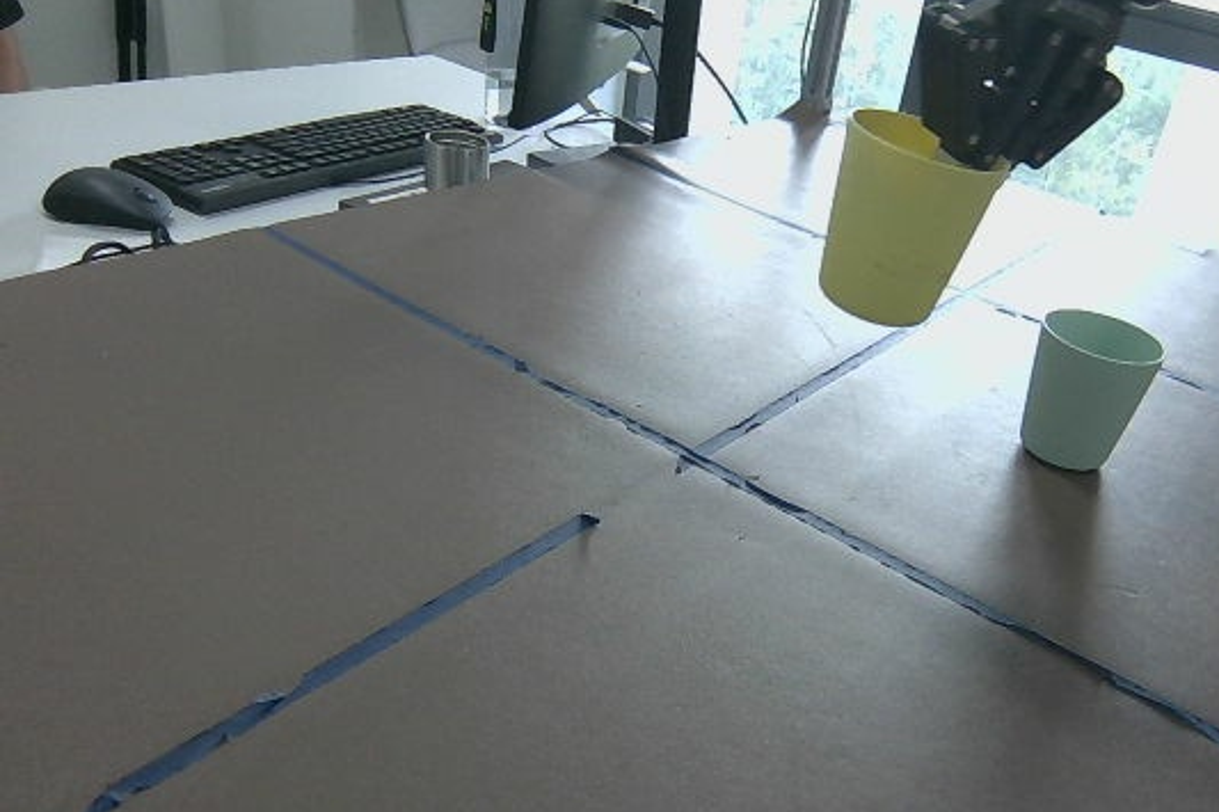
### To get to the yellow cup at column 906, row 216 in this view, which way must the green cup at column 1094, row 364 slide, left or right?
left

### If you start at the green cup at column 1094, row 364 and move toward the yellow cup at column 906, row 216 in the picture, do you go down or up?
up

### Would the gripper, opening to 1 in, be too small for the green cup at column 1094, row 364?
Yes

